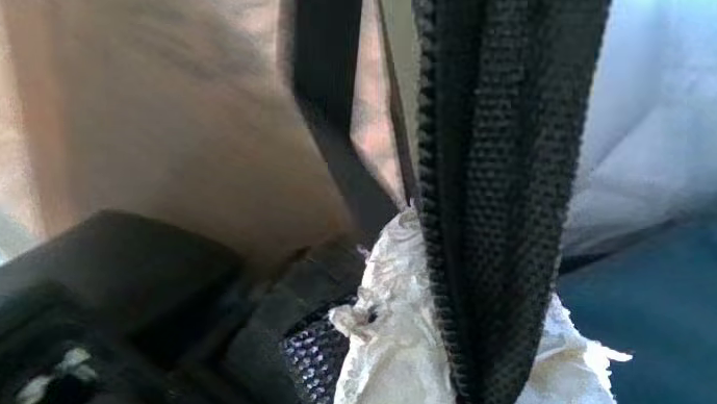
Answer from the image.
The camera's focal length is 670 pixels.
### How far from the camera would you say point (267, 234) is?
roughly 0.541 m

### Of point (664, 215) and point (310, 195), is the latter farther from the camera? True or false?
true

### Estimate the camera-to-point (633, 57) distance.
roughly 0.296 m

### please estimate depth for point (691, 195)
roughly 0.316 m

